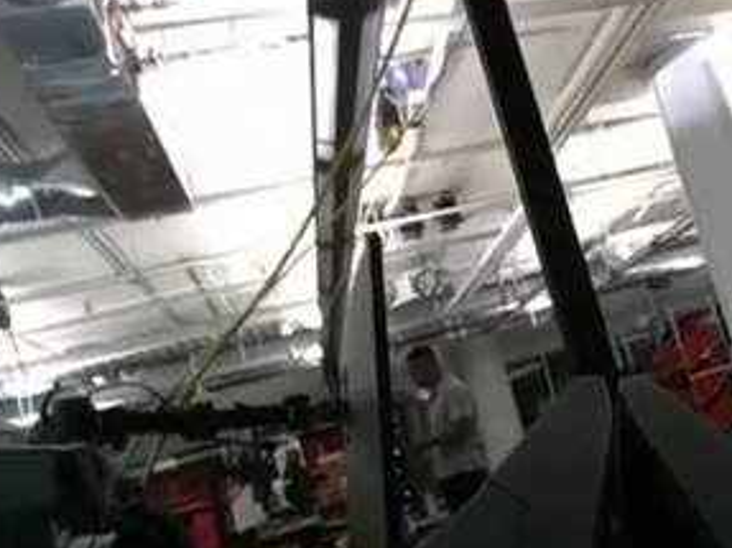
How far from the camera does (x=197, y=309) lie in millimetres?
5592

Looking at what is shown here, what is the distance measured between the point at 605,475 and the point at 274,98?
3803 mm

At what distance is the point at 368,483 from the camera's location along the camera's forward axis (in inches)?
42.37

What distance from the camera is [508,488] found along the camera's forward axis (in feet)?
0.233

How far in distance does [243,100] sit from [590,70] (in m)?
1.604

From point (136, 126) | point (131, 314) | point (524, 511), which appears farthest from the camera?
point (131, 314)

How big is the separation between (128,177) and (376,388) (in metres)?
2.911

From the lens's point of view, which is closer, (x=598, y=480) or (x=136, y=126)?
(x=598, y=480)

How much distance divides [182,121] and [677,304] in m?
3.188

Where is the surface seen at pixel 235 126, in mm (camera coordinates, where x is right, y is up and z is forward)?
(-563, 671, 3940)

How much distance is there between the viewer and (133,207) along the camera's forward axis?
396.8 cm

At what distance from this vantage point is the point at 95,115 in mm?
3266

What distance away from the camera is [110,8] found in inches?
117.99

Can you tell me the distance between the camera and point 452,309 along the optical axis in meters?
5.393

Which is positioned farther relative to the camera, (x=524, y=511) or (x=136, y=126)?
(x=136, y=126)

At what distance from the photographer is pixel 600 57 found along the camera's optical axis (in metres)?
3.779

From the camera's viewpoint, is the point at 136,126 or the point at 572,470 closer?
the point at 572,470

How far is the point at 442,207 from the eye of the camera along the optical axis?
5.448 metres

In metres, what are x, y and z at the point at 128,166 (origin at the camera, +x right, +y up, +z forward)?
(-0.939, 0.439, 3.642)

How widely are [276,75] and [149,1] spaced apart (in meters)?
0.640

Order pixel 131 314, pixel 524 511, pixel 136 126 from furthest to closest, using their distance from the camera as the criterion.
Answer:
1. pixel 131 314
2. pixel 136 126
3. pixel 524 511

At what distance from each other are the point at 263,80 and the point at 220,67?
198mm

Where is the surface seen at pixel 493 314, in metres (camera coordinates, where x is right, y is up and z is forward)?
(0.845, -0.268, 5.376)
